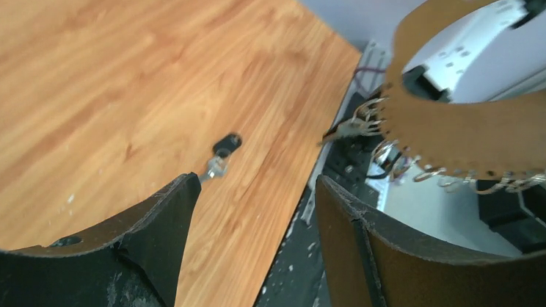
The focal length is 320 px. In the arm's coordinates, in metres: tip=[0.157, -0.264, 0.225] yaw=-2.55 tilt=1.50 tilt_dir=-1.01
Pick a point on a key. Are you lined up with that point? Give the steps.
Key: pixel (216, 163)
Spot straight below the gripper: (163, 273)
Offset right in the image ≈ 0.041 m
Offset up in the image ≈ 0.131 m
Image right, in the arm's axes = (cos(yaw), sin(yaw)) = (cos(-2.55), sin(-2.55)) = (-0.830, -0.558)
Image up, in the arm's axes = (-sin(yaw), cos(yaw)) = (0.558, -0.830)
Move = offset right × image right + offset up × image up = 0.041 × (-0.830, -0.558) + 0.131 × (0.558, -0.830) = (0.039, -0.132) m
New position = tip + move = (0.157, -0.264) + (0.039, -0.132) = (0.196, -0.396) m
Distance to move = √(0.039² + (-0.132)²) = 0.138 m
Lined up (within 0.02 m)? 0.138 ≥ 0.02, so no
